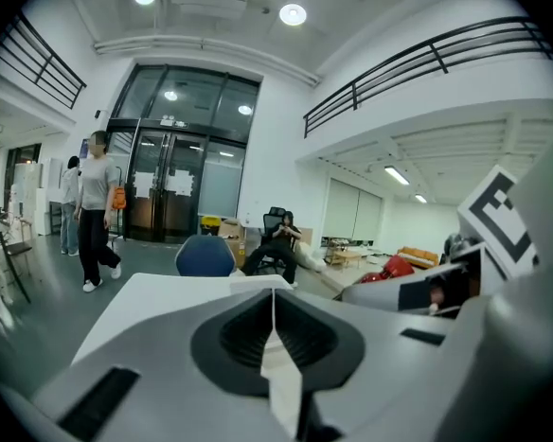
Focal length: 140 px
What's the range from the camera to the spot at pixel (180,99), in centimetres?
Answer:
233.6
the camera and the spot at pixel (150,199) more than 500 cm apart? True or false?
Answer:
false
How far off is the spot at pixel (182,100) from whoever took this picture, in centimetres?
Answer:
236.0
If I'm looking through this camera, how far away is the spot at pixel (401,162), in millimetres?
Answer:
2478
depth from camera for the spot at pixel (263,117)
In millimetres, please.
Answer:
2960
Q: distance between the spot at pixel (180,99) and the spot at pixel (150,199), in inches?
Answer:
94.9
